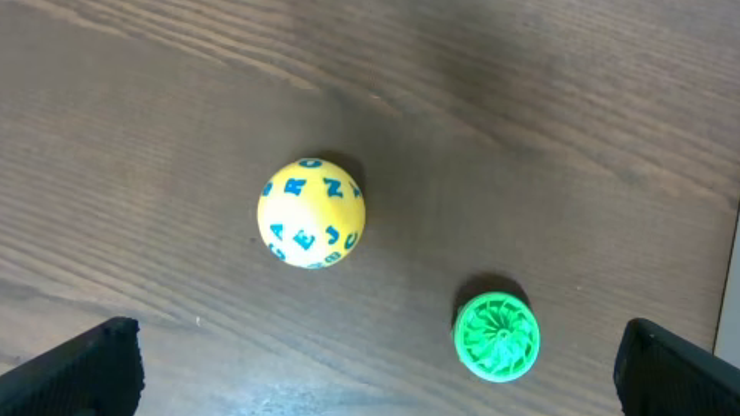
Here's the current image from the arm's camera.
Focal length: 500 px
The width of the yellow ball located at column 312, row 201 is 6.2 centimeters.
